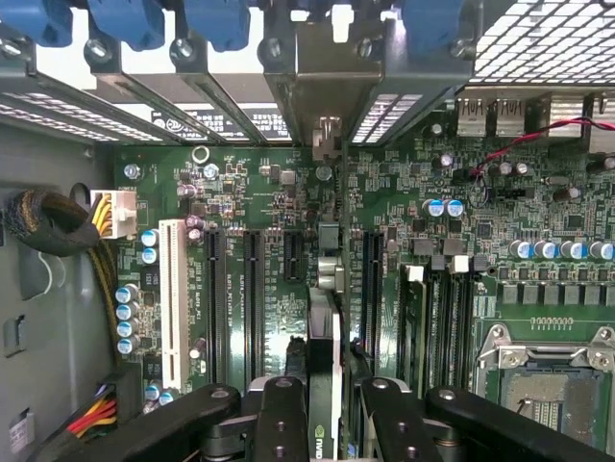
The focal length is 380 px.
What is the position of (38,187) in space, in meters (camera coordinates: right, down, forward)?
(-0.111, -0.020, 0.155)

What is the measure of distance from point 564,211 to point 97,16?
0.212 meters

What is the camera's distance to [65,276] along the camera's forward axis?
17.2cm

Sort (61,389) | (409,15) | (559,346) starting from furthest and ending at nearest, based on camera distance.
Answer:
(559,346)
(61,389)
(409,15)

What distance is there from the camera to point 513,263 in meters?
0.195

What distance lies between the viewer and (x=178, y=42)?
0.084 metres

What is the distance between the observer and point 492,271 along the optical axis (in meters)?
0.197

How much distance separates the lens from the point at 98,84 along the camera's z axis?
3.95 inches

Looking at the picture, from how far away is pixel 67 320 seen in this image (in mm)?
174

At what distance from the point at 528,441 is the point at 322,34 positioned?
99 mm

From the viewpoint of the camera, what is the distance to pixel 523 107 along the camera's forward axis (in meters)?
0.172

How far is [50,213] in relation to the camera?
5.80 inches

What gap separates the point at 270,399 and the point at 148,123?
114 mm

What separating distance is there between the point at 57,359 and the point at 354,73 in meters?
0.174

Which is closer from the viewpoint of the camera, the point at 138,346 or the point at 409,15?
the point at 409,15

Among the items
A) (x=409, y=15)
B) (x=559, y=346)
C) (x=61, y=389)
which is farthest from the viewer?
(x=559, y=346)

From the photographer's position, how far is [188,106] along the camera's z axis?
0.122 metres

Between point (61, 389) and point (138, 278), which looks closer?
point (61, 389)

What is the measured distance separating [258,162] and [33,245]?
0.341 feet

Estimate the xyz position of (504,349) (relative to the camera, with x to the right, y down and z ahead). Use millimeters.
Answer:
(103, 60, 196)

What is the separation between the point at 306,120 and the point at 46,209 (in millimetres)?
106

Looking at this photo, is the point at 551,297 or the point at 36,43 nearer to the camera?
the point at 36,43

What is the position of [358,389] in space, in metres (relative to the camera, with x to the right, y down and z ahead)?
(0.015, 0.044, 0.107)
